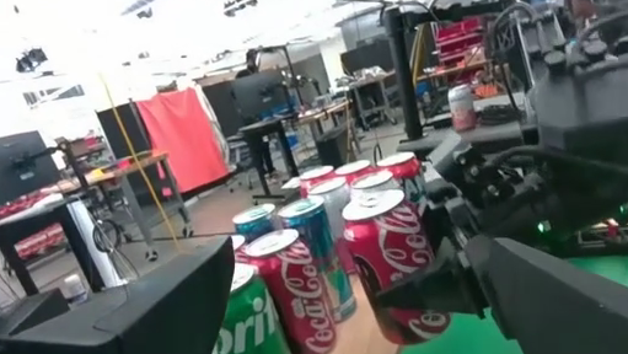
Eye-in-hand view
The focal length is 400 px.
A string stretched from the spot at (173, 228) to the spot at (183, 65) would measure two hundred twenty-six centimetres.
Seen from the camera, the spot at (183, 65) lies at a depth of five hundred forty-five centimetres.
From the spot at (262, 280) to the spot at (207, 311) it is twenty-six centimetres.
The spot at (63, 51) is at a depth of four hundred seventy-three centimetres.
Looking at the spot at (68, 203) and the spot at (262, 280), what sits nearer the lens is the spot at (262, 280).
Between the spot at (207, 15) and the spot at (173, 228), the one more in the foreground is the spot at (173, 228).
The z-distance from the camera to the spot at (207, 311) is nine centimetres.
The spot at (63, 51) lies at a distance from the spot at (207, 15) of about one hundred seventy-six centimetres.
